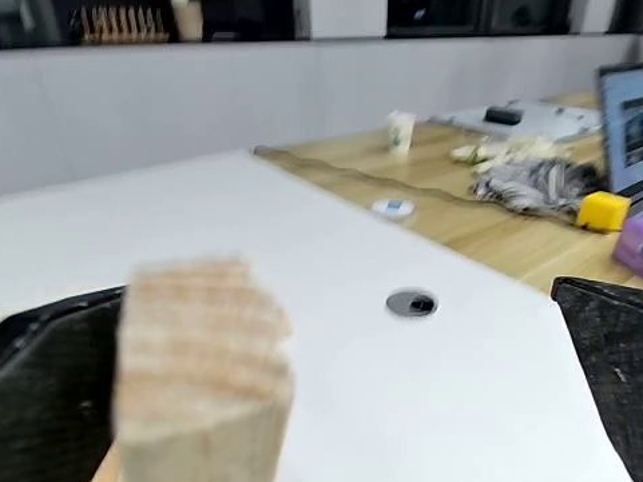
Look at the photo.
Prompt: Estimate how far the spot at (587, 345) lies from the spot at (52, 422) in the physical scene. Use cm. Just the number.
Response: 9.9

Prompt: Estimate how far the spot at (485, 410) lies from the spot at (112, 323) in the physical scene. Use cm. Just the number.
Response: 31.2

Prompt: Estimate how far the spot at (191, 481) lies from the spot at (483, 155) in the physical scene. Use cm. Just the number.
Response: 99.7

Prompt: the camera and the spot at (485, 410) less than 57 cm apart? Return a boolean.
Response: True

Prompt: Which has more distance from the camera: the spot at (456, 462) or the spot at (52, 422)?
Response: spot at (456, 462)

Prompt: Can you see whether the spot at (191, 481) or the spot at (483, 155) is farther from the camera?
Response: spot at (483, 155)

Prompt: The spot at (587, 345) is how far from the camera in cm? Just the number.
Response: 8.0

